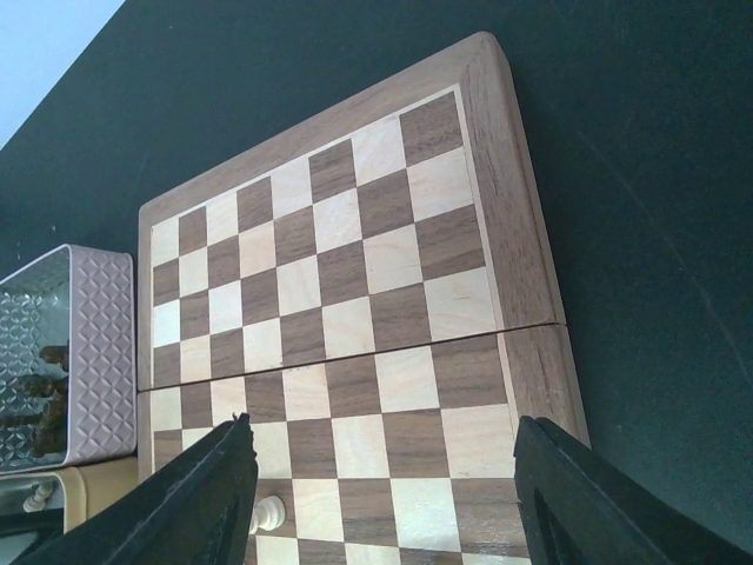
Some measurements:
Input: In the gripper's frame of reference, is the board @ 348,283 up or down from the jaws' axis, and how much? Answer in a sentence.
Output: The gripper should go 3.3cm down.
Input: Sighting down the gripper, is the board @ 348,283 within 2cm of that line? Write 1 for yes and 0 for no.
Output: 0
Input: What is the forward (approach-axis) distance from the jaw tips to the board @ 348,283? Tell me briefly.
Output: About 14.4cm.
